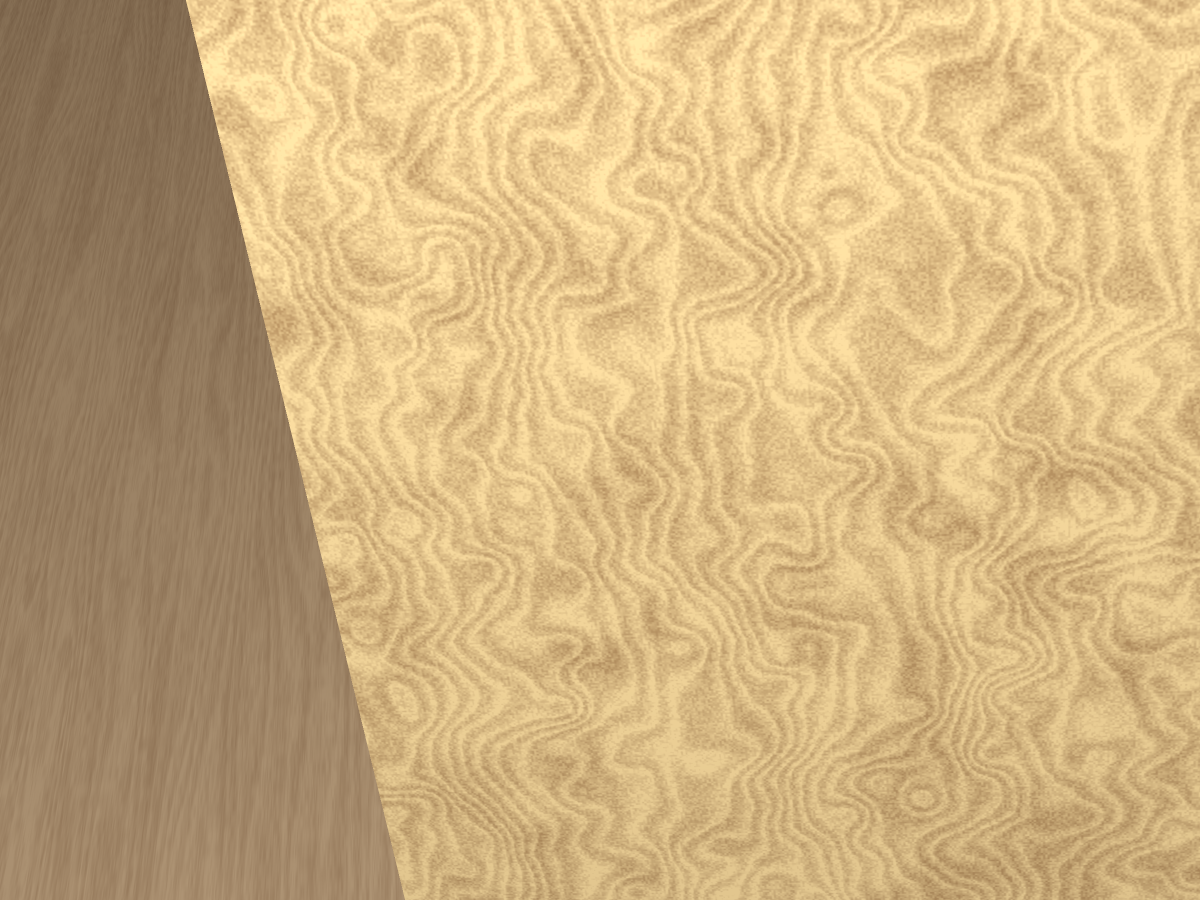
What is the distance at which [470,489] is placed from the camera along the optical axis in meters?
0.33

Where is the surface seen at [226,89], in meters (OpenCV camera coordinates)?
(-0.050, -0.048, 0.298)

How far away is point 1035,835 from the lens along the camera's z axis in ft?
1.19

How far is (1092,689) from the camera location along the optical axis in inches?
13.52

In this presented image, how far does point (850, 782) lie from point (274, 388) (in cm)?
67.5

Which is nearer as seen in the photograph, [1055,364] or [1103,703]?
[1055,364]

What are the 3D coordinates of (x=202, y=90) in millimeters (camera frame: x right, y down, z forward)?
(-228, -206, 1273)

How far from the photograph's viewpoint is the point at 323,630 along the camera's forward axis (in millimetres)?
857

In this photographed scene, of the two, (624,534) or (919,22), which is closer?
(919,22)

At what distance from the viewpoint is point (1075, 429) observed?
316mm

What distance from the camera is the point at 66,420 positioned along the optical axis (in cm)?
100.2

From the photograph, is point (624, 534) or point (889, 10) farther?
point (624, 534)

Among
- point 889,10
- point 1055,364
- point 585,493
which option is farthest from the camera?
point 585,493

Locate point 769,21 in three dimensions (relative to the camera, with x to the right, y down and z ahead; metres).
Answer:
(0.022, -0.055, 0.284)

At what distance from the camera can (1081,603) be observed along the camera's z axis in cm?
33.4

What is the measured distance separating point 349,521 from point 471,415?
0.03 meters

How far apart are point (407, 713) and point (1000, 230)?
12.8cm

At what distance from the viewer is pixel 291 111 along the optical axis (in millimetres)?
298

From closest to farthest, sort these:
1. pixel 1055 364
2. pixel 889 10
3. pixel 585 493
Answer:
pixel 889 10, pixel 1055 364, pixel 585 493

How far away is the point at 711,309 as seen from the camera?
1.017 feet

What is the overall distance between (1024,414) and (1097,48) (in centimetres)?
5.7

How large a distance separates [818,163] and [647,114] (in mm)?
24

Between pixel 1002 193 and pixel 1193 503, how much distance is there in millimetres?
59
